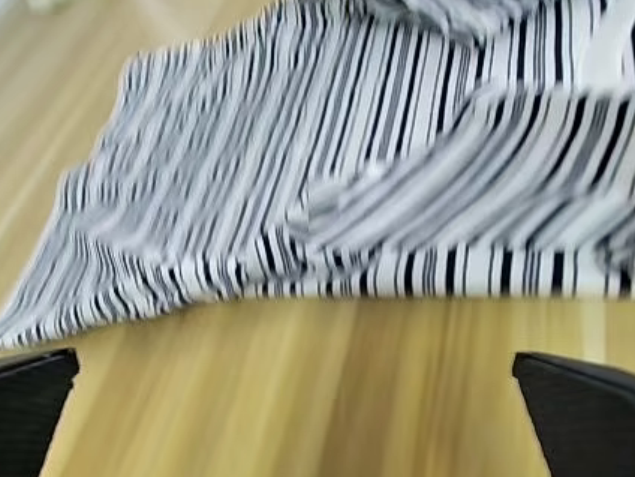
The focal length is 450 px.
[request] Measured from the camera, is the spot at pixel 488,242 farther than the spot at pixel 155,180? Yes or no?
[reply] No.
[request] Which of these is closer to the viewer: the spot at pixel 110,281 or the spot at pixel 310,329?
[reply] spot at pixel 310,329
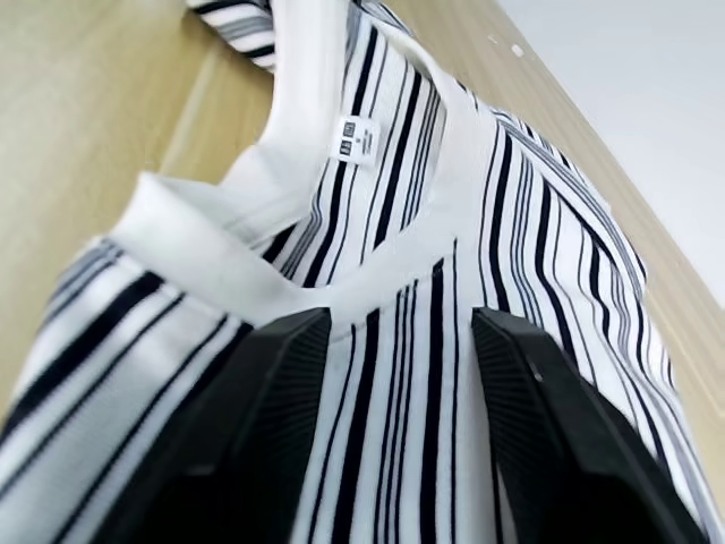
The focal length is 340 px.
[request] Measured from the camera, is the spot at pixel 400,213 farther than the spot at pixel 92,137? Yes or no?
[reply] Yes.
[request] Which of these is closer to the viewer: the spot at pixel 432,285 or the spot at pixel 80,304?
[reply] spot at pixel 80,304
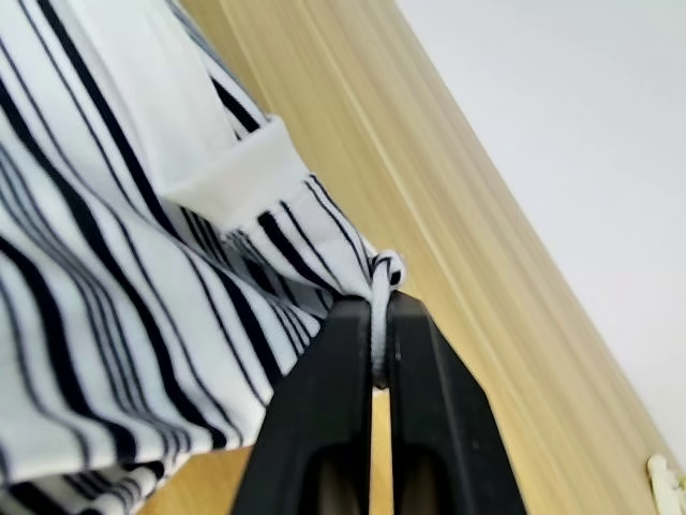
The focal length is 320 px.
[request] Measured from the camera, is the spot at pixel 363,260 farther than the spot at pixel 44,49? Yes or no?
[reply] No.
[request] Which of these is closer to the viewer: the spot at pixel 282,488 or the spot at pixel 327,282?
[reply] spot at pixel 282,488
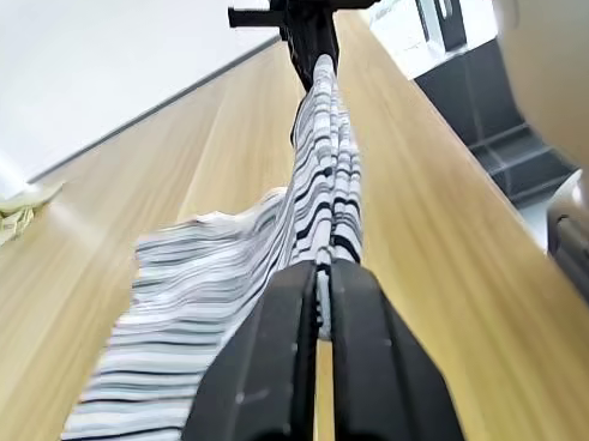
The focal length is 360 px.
[request] Measured from the camera, is the spot at pixel 367,186 farther than the spot at pixel 487,195? Yes or no?
[reply] Yes.
[request] Which of these is closer to the viewer: the spot at pixel 42,92 or the spot at pixel 588,115?
[reply] spot at pixel 588,115
